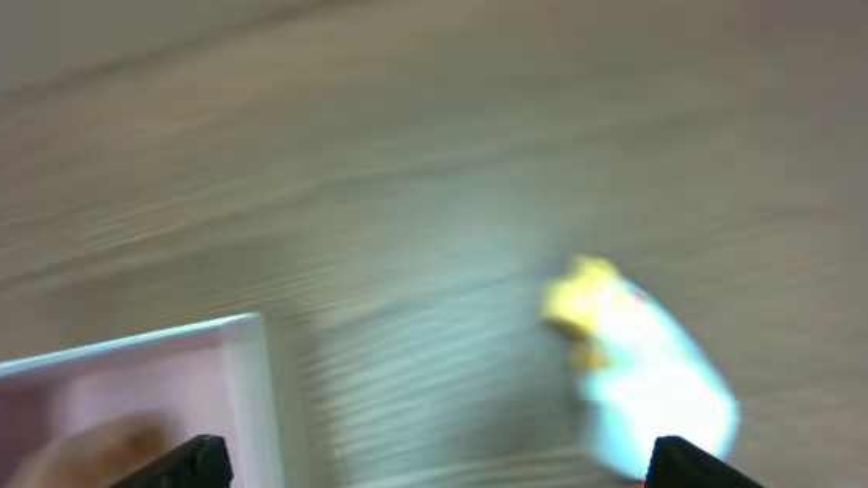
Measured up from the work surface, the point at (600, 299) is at forty-one millimetres.
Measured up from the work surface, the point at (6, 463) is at fifty-eight millimetres.
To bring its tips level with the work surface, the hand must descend two hundred sixty-one millimetres.
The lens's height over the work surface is three hundred sixty millimetres.
